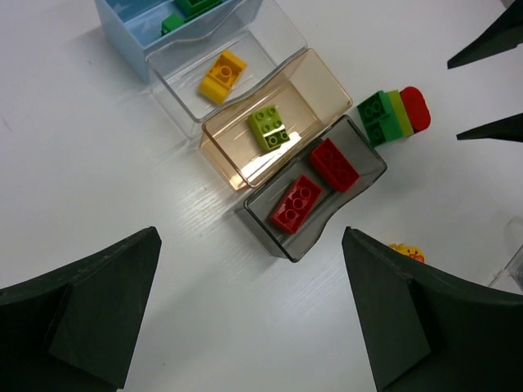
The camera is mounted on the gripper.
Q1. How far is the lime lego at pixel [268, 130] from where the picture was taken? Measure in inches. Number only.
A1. 14.6

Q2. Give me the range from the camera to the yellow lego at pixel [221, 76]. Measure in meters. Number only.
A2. 0.362

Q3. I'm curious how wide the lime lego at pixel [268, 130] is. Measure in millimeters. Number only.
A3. 36

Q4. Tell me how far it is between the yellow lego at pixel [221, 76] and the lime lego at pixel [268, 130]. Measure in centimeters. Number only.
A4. 8.1

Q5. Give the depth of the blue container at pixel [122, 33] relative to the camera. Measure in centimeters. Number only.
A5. 29.9

